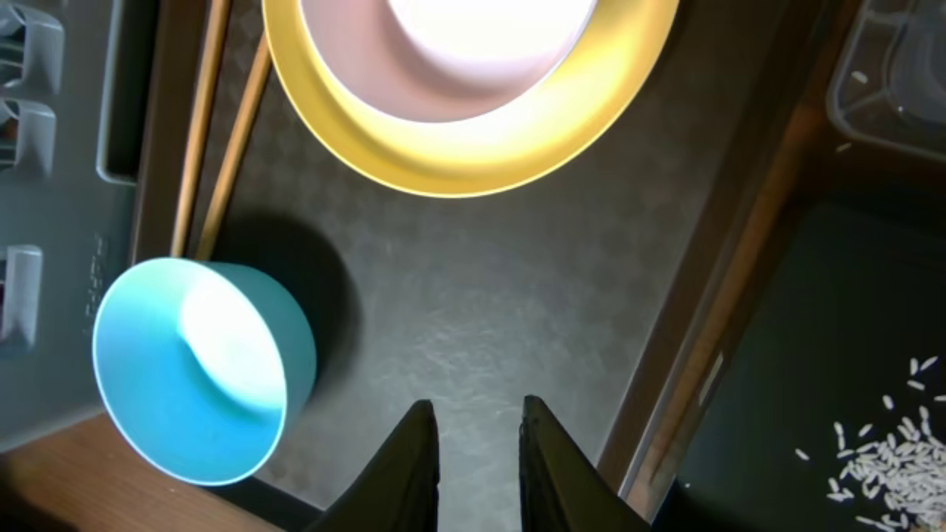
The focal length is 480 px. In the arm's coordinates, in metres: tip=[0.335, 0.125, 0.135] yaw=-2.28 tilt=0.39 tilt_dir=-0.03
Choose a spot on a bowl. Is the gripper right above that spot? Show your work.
Bowl: at (435, 59)
Spot straight below the gripper: (543, 298)
Gap right in the image ≈ -0.052 m
Gap up in the image ≈ 0.112 m
Image right, in the arm's axes = (cos(yaw), sin(yaw)) = (cos(-2.28), sin(-2.28)) = (-0.651, -0.759)
Image up, in the arm's axes = (-sin(yaw), cos(yaw)) = (0.759, -0.651)
Move = gap right × image right + gap up × image up = -0.052 × (-0.651, -0.759) + 0.112 × (0.759, -0.651) = (0.119, -0.033) m
Target = tip + move = (0.335, 0.125) + (0.119, -0.033) = (0.454, 0.092) m
Length of the move = √(0.119² + (-0.033)²) = 0.123 m
Lined up (within 0.02 m)? 0.123 ≥ 0.02, so no
